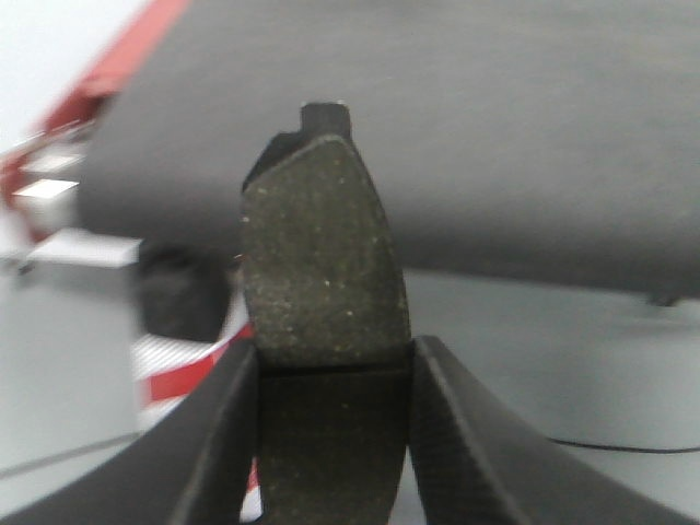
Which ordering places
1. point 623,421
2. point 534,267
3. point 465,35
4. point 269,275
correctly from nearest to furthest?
point 269,275 → point 534,267 → point 465,35 → point 623,421

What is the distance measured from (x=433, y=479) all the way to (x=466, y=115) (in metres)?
0.501

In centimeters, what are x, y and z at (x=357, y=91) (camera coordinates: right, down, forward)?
(2.3, -17.5, 64.4)

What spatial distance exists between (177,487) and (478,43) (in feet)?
2.410

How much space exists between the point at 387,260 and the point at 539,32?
28.62 inches

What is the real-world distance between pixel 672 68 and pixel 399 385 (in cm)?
71.6

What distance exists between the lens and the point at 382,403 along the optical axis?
0.396 feet

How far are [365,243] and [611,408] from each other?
105.0 cm

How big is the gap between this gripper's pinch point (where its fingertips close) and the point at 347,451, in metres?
0.019

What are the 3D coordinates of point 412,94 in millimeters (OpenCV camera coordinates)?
(83, -158, 596)

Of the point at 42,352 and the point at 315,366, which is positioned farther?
the point at 42,352

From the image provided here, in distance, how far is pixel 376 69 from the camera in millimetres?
650

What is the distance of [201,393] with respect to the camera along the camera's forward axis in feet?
0.297

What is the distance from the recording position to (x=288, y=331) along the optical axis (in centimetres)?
11.7

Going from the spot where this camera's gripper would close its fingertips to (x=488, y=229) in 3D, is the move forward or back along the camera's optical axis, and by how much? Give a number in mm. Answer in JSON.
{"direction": "forward", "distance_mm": 368}

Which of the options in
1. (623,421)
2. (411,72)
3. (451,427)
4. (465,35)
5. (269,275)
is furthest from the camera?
(623,421)

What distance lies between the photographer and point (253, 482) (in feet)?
0.468

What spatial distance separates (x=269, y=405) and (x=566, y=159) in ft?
1.664

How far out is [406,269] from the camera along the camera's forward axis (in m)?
0.490

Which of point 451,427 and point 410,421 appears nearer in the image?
point 451,427

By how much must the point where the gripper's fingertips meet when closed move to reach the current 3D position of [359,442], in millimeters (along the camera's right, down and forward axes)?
(5, 16, 3)

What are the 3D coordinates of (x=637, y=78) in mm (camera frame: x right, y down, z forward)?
(355, -190, 646)

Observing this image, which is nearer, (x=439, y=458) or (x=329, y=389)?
(x=439, y=458)

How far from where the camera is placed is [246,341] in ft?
0.368

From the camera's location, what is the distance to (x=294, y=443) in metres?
0.122

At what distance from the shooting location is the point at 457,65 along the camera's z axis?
0.645 meters

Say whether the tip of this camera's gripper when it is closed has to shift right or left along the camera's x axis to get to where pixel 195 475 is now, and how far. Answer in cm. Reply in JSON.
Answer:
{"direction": "left", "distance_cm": 1.8}
